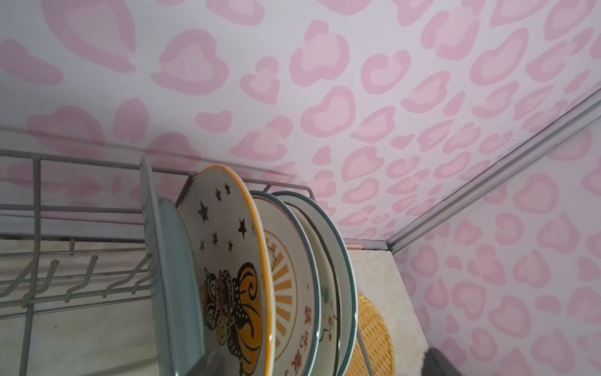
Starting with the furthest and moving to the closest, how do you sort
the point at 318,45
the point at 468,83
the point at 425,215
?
the point at 425,215, the point at 468,83, the point at 318,45

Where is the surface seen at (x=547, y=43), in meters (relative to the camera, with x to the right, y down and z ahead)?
(0.312, -0.170, 0.352)

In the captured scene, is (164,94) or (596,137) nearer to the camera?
(164,94)

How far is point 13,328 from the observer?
0.941ft

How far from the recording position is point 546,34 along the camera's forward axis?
0.340 metres

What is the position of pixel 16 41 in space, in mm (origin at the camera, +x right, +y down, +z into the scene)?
(-206, -100, 232)

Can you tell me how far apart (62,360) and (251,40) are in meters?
0.335

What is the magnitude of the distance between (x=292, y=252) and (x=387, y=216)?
0.417 metres

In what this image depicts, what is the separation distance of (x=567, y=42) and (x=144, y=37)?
1.590ft

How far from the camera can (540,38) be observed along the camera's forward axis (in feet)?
1.130

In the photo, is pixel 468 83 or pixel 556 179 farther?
pixel 556 179

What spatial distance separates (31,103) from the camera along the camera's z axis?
0.881 ft

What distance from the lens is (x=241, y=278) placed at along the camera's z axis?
0.733 ft

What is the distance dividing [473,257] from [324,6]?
1.828 feet

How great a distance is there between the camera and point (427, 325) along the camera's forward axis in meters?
0.651

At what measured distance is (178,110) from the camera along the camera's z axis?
0.307m

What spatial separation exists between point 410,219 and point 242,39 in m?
0.543

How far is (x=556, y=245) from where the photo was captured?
0.480 m

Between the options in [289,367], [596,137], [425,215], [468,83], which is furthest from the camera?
[425,215]

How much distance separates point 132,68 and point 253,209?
17.0 centimetres

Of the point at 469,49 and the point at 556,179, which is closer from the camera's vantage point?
the point at 469,49

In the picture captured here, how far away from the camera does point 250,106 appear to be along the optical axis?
0.324 meters

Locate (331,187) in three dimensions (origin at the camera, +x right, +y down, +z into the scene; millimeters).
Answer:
(53, 1, 481)
